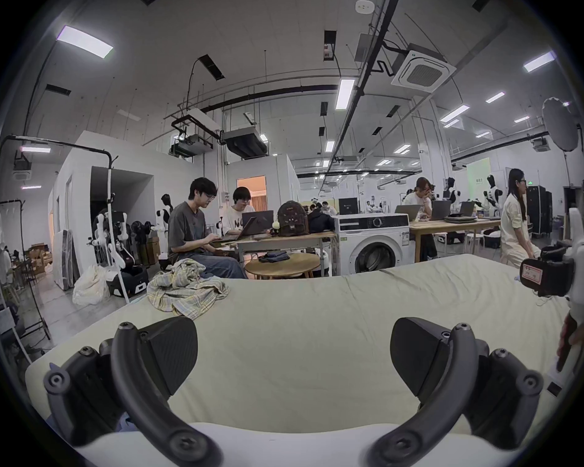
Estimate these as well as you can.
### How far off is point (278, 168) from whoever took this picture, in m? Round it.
Approximately 5.94 m

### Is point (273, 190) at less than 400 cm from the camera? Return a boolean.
False

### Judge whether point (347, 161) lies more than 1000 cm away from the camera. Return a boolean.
False

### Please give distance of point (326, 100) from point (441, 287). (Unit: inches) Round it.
Approximately 262 in

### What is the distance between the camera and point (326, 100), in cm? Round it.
Approximately 496 cm

